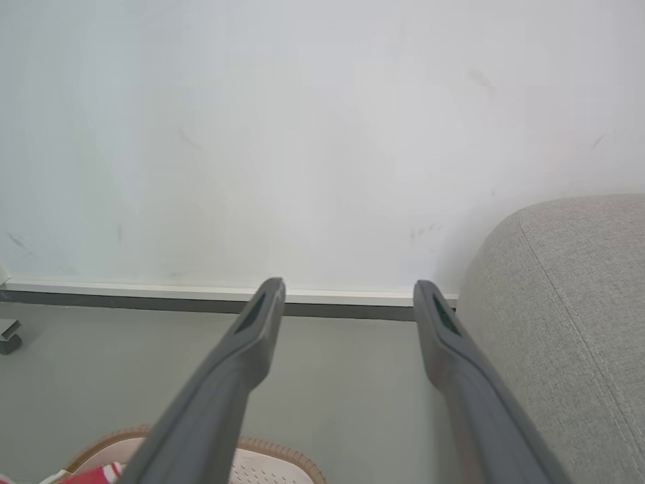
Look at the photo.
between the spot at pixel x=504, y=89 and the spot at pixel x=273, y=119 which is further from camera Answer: The spot at pixel x=273, y=119
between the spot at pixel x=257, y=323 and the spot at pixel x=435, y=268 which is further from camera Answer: The spot at pixel x=435, y=268
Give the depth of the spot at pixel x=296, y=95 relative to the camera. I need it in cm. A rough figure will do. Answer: 47 cm
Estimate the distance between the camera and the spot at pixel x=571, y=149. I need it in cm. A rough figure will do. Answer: 43 cm
